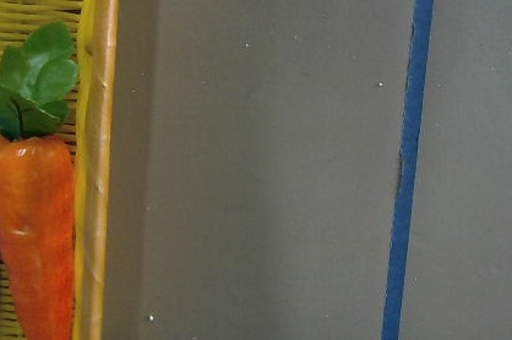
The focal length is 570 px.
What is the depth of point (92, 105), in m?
0.26
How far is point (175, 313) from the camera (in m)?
0.33
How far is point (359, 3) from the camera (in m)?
0.31
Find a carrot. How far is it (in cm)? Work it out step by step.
Position in the image: (28, 166)
Endpoints: (23, 331), (28, 36)
Size in pixels = √((28 - 23)² + (331 - 36)²) = 295 px
Real size ≈ 16.0 cm
Depth = focal length × real size / size in pixels = 570 × 16.0 / 295 = 30.9 cm
